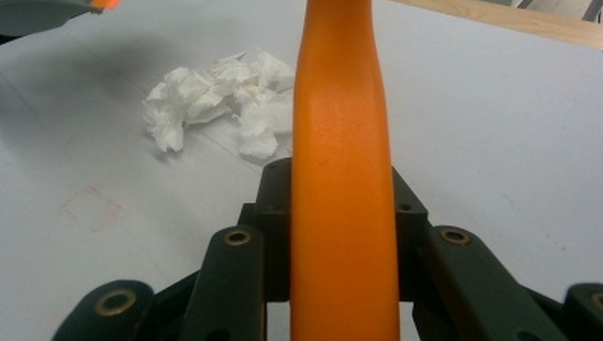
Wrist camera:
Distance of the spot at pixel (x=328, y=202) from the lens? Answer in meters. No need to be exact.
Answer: 0.07
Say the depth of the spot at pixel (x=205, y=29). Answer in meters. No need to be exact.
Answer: 0.41
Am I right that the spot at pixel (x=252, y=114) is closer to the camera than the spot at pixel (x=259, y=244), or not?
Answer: No
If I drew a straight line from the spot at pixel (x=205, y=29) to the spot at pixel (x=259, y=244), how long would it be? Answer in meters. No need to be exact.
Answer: 0.40
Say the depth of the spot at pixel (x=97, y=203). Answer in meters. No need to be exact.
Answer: 0.24
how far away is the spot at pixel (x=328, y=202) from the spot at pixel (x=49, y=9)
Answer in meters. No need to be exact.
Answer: 0.25
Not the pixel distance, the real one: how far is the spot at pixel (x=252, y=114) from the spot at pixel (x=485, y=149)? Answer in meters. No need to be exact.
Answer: 0.17
